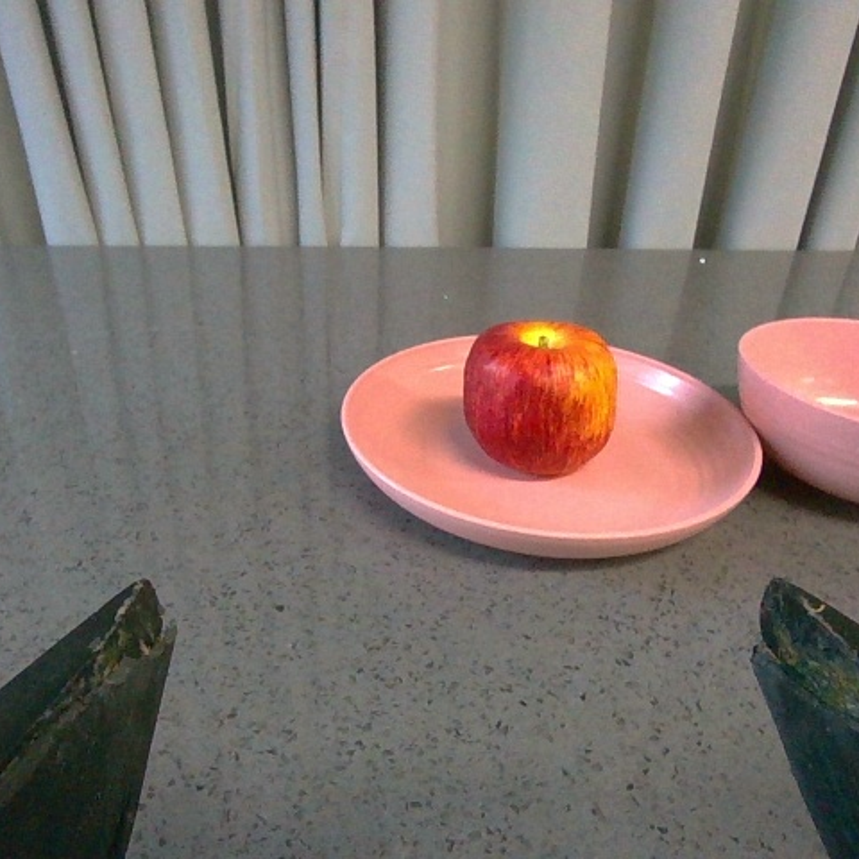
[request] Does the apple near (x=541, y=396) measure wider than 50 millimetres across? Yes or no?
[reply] yes
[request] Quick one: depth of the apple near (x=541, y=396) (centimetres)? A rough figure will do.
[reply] 30 centimetres
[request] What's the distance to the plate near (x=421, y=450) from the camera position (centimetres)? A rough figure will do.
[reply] 35 centimetres
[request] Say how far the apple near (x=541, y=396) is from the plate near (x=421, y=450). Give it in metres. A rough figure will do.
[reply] 0.08 metres
